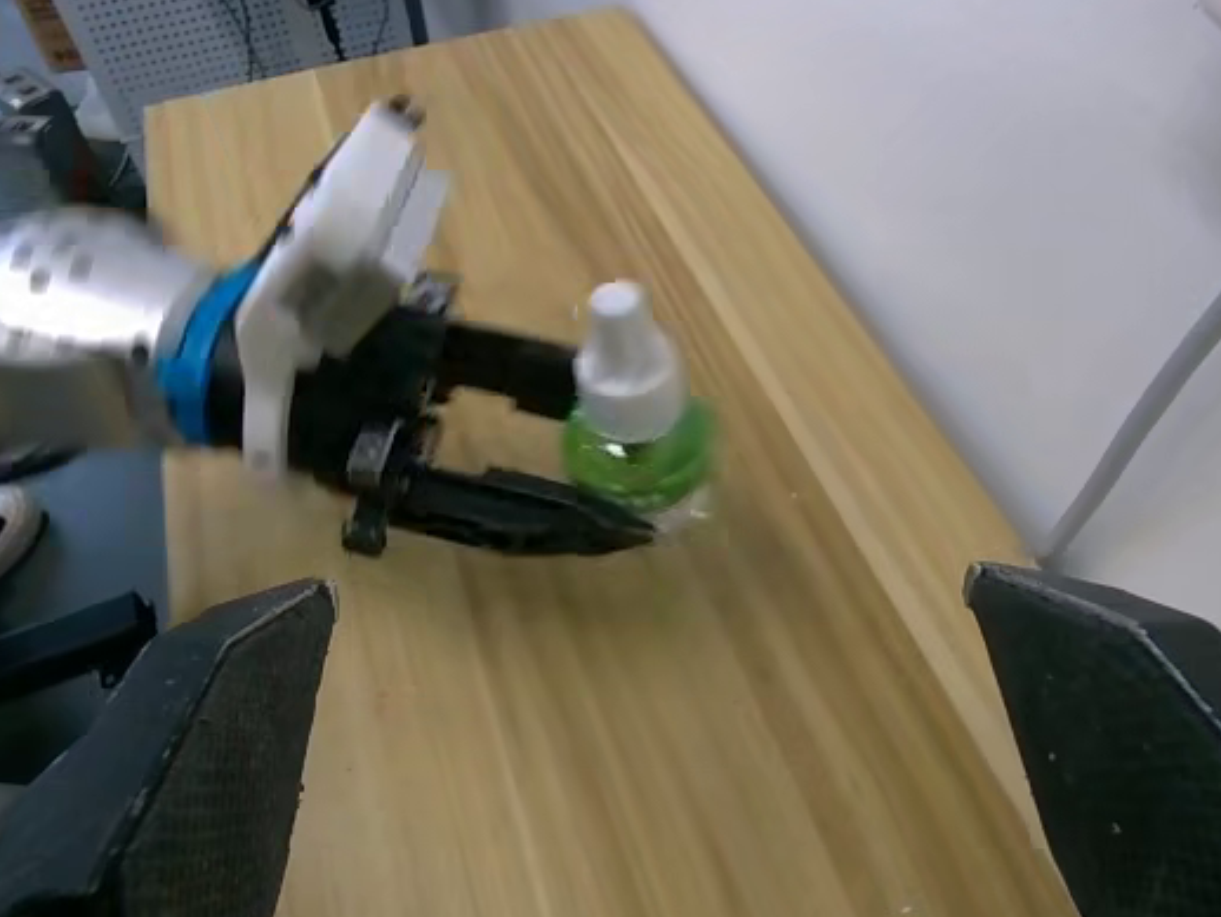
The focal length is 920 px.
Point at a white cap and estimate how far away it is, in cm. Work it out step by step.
Position in the image: (632, 380)
Edges: (576, 371), (678, 354)
Size in pixels = √((678 − 576)² + (371 − 354)²) = 103 px
Physical size ≈ 2.8 cm
Distance from the camera = focal length × physical size ÷ size in pixels = 920 × 2.8 ÷ 103 = 25.0 cm
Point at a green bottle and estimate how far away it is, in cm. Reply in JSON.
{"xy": [637, 437], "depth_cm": 25.1}
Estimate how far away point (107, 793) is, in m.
0.062
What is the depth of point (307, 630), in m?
0.096
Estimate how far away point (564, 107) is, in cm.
50.2
